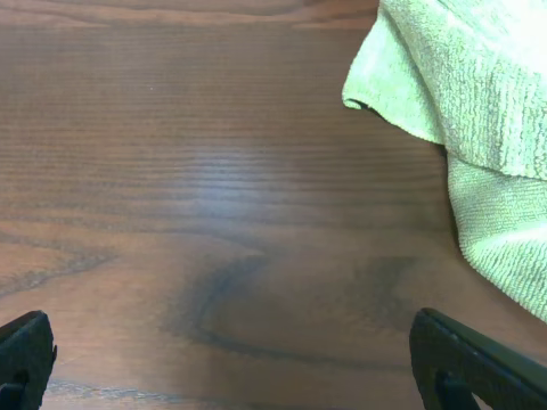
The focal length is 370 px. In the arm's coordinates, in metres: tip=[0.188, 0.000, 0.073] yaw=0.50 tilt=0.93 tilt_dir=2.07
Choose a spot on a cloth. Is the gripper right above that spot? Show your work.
Cloth: pixel (473, 67)
Where the gripper would land: (225, 368)
Gap right in the image ≈ 0.116 m
Gap up in the image ≈ 0.126 m
Image right, in the arm's axes = (cos(yaw), sin(yaw)) = (cos(0.50), sin(0.50)) = (0.878, 0.479)
Image up, in the arm's axes = (-sin(yaw), cos(yaw)) = (-0.479, 0.878)
Move = gap right × image right + gap up × image up = 0.116 × (0.878, 0.479) + 0.126 × (-0.479, 0.878) = (0.041, 0.166) m
Goal = tip + move = (0.188, 0.000) + (0.041, 0.166) = (0.229, 0.166) m
Length of the move = √(0.041² + 0.166²) = 0.171 m
Lined up (within 0.02 m)? 0.171 ≥ 0.02, so no
